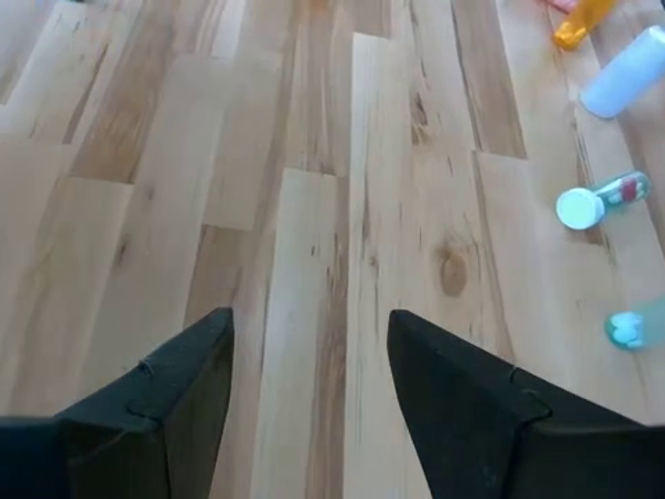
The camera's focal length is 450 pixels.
- Where would the cap at (578, 203) land, top or bottom, once the image is given a quarter-turn clockwise?
= bottom
- If the white bottle at (655, 50) were reflected across the gripper in the camera view, which side of the gripper would it end up on, left or right?
= left
